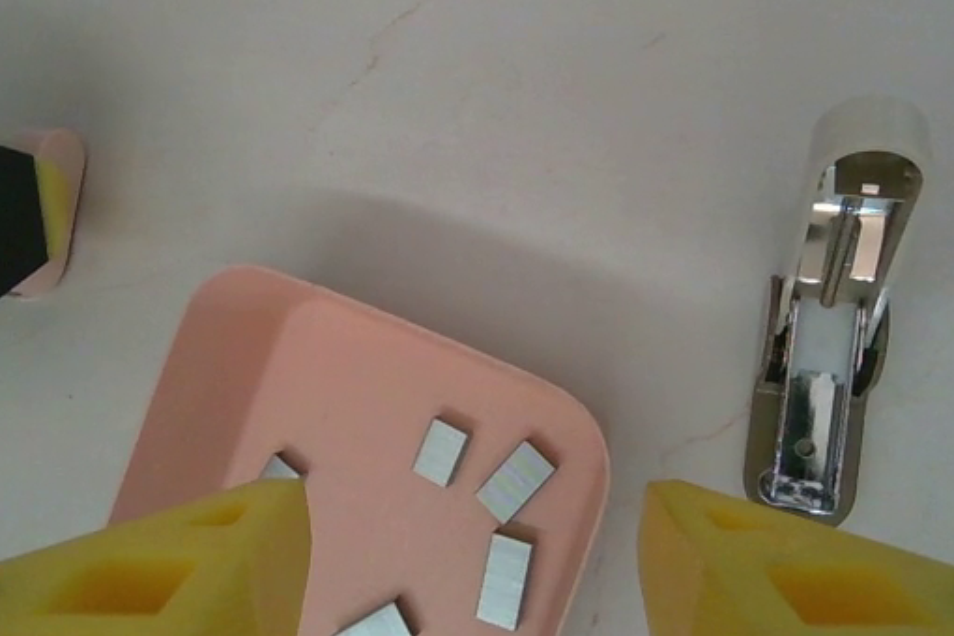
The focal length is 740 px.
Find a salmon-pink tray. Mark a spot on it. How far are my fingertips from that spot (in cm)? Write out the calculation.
Where the fingertips would meet: at (474, 513), depth ~ 9.4 cm
Salmon-pink tray: at (283, 363), depth ~ 24.7 cm
Ahead = object depth - fingertip depth = 24.7 - 9.4 = 15.3 cm
Right of the fingertips ~ -6.2 cm
Down from the fingertips ~ 0.4 cm
Straight-line distance = sqrt(ahead**2 + right**2 + down**2) = sqrt(15.3**2 + (-6.2)**2 + 0.4**2) = 16.5 cm
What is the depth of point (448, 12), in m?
0.246
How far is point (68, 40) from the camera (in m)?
0.299
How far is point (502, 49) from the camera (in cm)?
23.8
